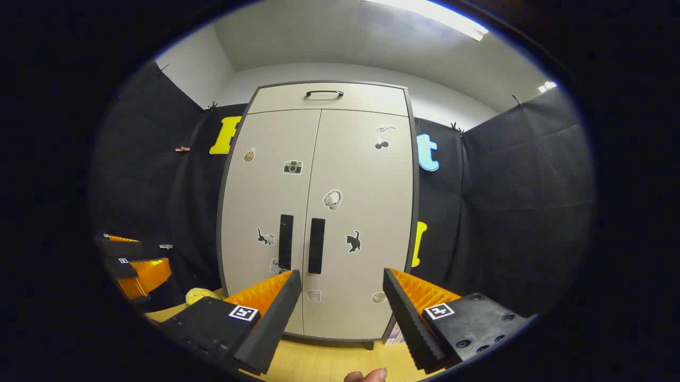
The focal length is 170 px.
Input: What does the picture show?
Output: A fisheye view of a tall, light-coloured two-door cabinet with stickers on it, with black and orange gripper fingers in front and dark curtains around.
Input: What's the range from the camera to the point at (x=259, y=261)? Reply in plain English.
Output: It's roughly 386 mm from the lens.
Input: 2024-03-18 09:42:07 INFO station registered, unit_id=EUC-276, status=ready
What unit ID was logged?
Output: The logged unit ID is EUC-276.
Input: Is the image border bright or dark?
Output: Dark, with heavy black vignetting.
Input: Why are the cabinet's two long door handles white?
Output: They aren't white; they're black.
